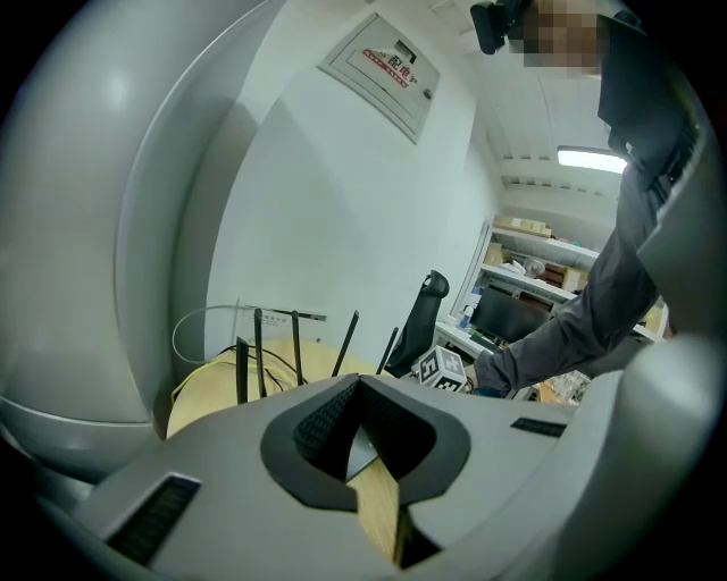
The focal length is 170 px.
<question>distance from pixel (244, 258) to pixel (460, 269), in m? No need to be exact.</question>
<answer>That's roughly 1.80m.</answer>
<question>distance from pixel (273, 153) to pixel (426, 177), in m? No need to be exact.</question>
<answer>That's roughly 0.63m.</answer>
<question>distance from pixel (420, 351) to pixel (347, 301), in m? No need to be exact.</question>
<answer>That's roughly 0.85m.</answer>
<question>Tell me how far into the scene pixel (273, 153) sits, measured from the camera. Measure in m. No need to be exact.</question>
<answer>About 0.36m from the camera.</answer>
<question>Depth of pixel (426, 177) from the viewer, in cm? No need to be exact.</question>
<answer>Pixel (426, 177) sits about 67cm away.</answer>
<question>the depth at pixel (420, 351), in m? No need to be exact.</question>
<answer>It's 1.21m away.</answer>
